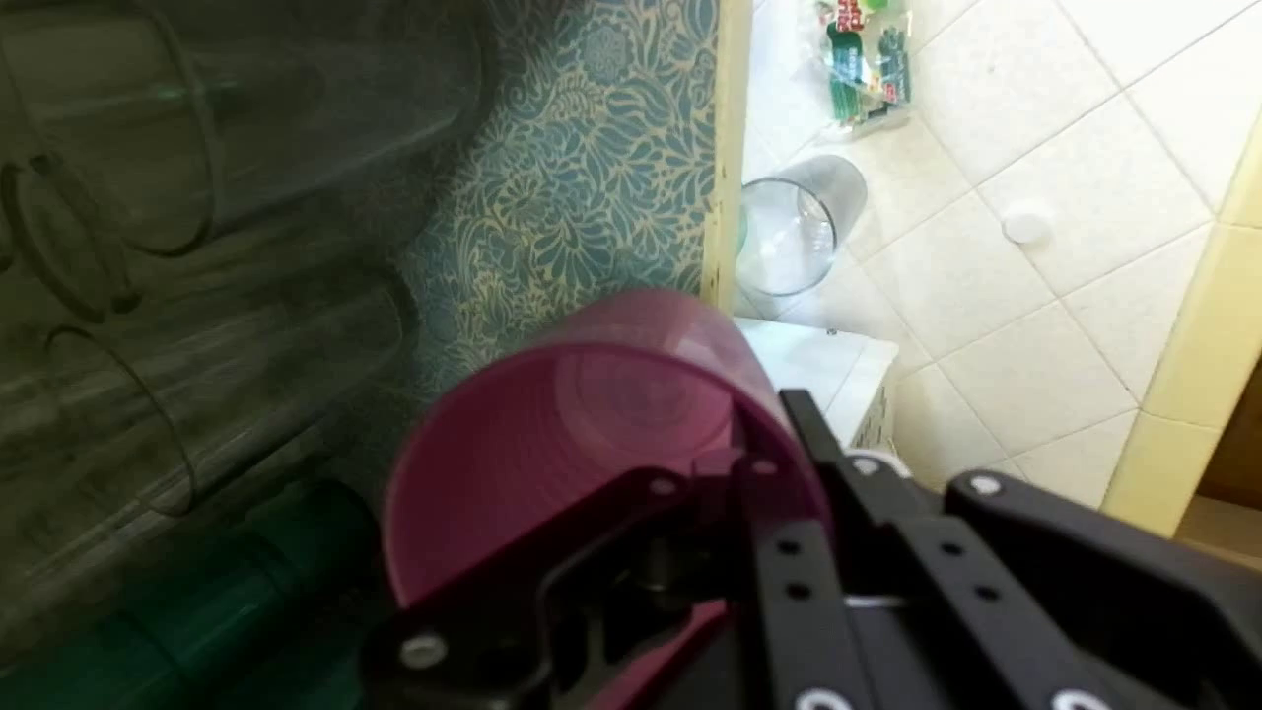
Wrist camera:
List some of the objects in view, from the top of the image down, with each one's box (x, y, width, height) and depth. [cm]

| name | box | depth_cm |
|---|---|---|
| clear plastic package | [799, 0, 114, 138] | 53.3 |
| clear drinking glass | [0, 0, 492, 255] | 19.0 |
| clear drinking glass | [736, 155, 131, 141] | 63.4 |
| white round cap | [1003, 203, 50, 42] | 54.9 |
| clear drinking glass | [0, 269, 416, 380] | 30.8 |
| white box | [735, 318, 163, 135] | 58.6 |

